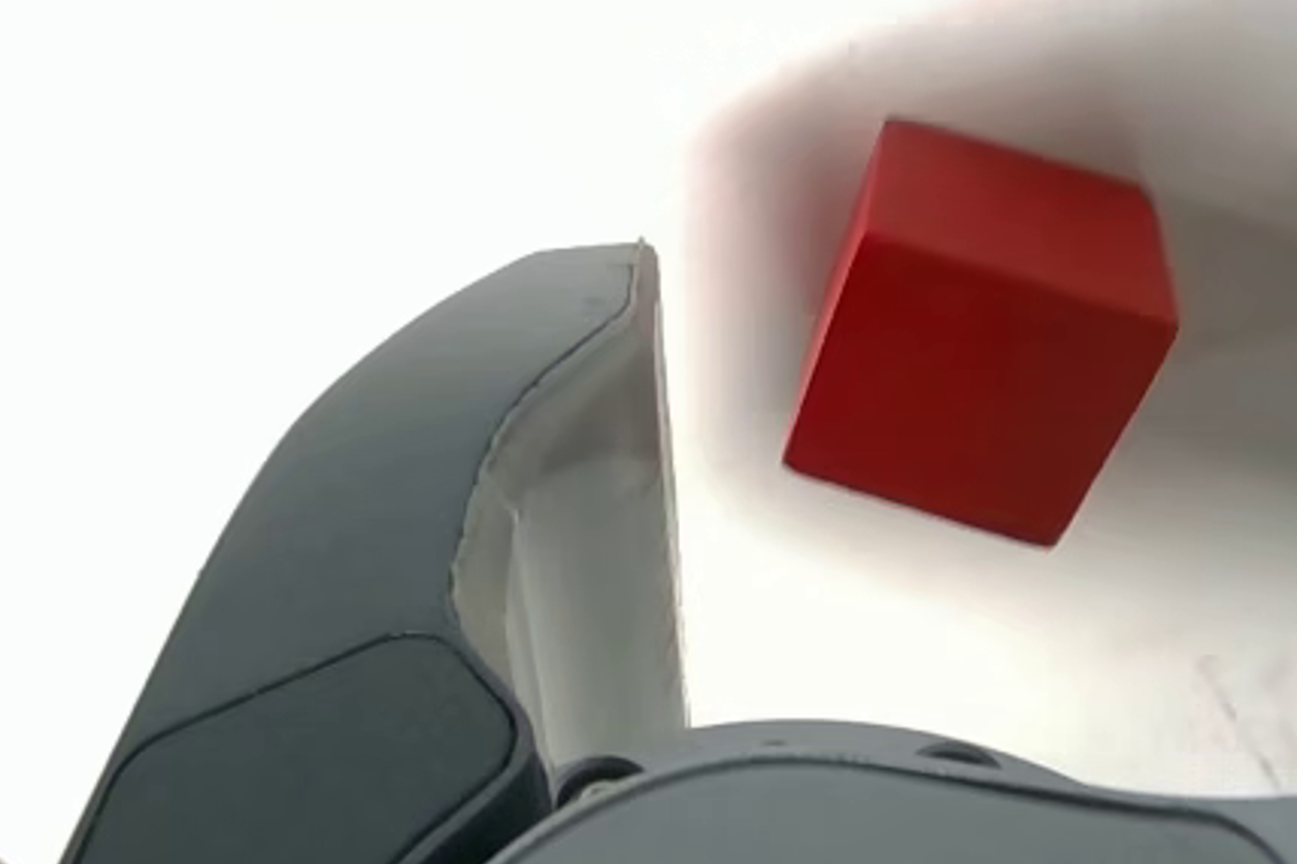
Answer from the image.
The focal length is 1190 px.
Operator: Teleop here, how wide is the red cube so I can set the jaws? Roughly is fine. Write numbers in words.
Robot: Four centimetres
